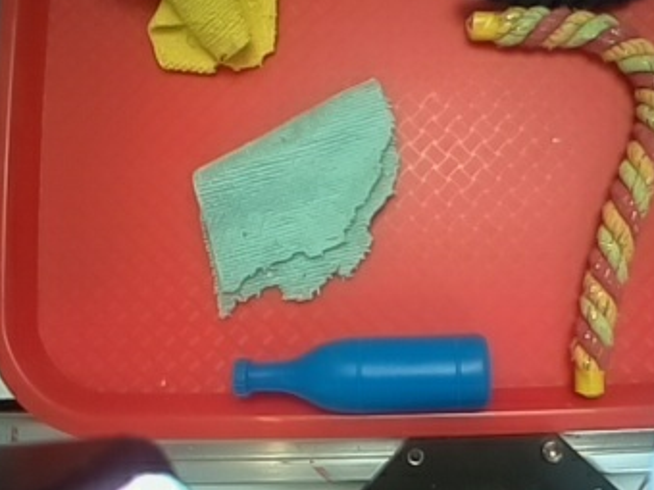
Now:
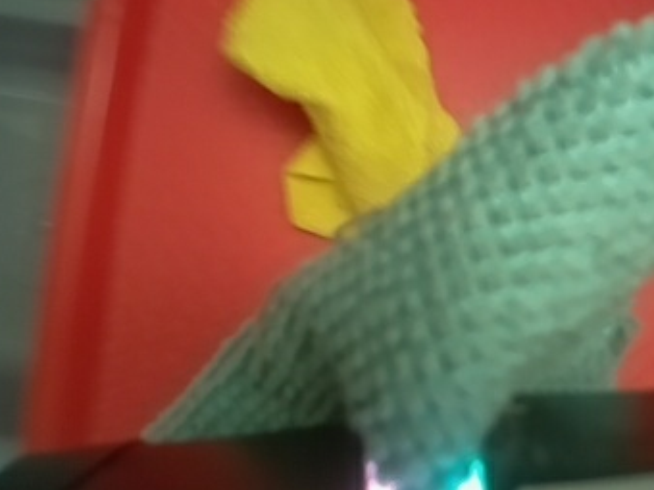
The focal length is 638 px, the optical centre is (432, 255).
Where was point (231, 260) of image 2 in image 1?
[128, 103]
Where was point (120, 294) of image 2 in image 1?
[55, 144]
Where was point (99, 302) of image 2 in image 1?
[40, 151]
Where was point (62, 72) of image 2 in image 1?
out of view
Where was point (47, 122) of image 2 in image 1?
out of view
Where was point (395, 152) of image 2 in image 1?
out of view
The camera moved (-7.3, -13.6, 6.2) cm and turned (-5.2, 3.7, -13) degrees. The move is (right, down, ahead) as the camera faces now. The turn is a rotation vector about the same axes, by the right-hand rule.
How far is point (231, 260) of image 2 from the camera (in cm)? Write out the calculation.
In image 1: (128, 103)
Lens distortion: too large to triangulate
Estimated depth ≈ 22.5 cm
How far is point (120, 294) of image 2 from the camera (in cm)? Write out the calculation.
In image 1: (55, 144)
Lens distortion: too large to triangulate
Estimated depth ≈ 22.1 cm
